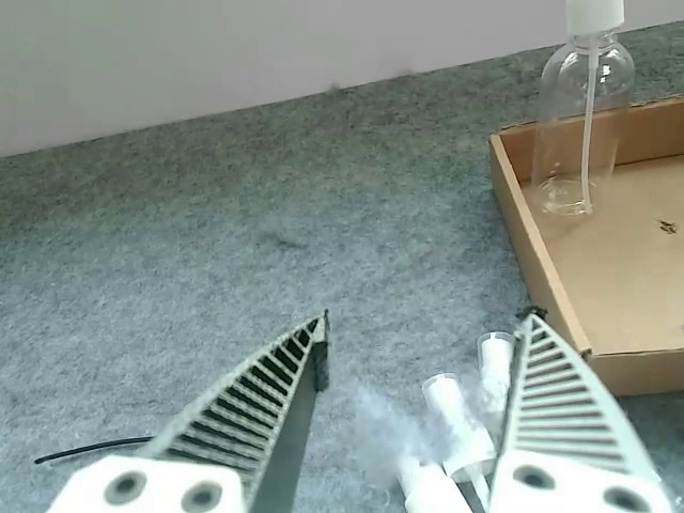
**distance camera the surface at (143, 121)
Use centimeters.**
46.3

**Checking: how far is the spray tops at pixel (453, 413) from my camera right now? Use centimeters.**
20.6

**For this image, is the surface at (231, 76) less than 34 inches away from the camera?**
Yep.

